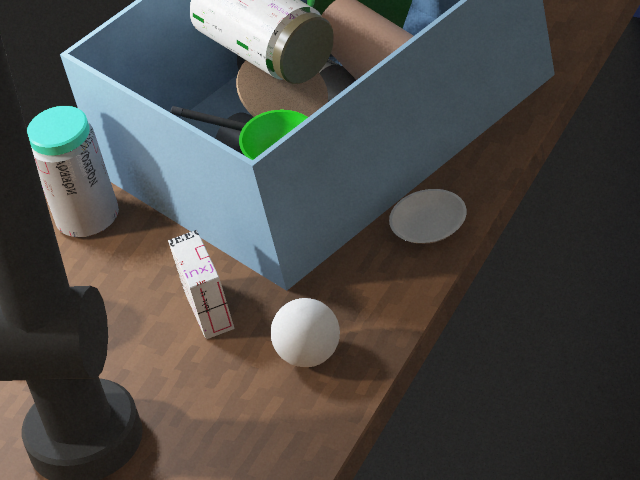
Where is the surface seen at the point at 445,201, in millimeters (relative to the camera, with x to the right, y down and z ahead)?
(128, -39, 2545)

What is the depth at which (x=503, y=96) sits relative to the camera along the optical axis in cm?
262.3

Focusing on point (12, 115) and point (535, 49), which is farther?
point (535, 49)

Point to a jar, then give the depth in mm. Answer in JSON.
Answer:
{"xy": [269, 34], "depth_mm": 2517}

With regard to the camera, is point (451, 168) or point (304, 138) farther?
point (451, 168)

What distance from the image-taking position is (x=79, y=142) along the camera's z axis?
2542mm

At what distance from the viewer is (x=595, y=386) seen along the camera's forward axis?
362.2cm

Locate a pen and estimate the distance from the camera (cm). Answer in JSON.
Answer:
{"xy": [207, 118], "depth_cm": 255.4}

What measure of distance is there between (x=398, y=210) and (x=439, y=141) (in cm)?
9.1

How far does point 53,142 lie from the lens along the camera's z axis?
2.534m

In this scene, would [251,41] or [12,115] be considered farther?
[251,41]

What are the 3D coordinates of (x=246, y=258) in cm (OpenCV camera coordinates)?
(-7.5, 1.9, 253.2)

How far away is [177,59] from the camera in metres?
2.691

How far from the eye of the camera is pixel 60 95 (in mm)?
4353

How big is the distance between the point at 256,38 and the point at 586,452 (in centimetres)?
120.9

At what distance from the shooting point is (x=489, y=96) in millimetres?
2606

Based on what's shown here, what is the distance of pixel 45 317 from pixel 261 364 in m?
0.269

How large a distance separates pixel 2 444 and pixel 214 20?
1.609ft

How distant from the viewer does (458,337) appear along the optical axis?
12.288 feet
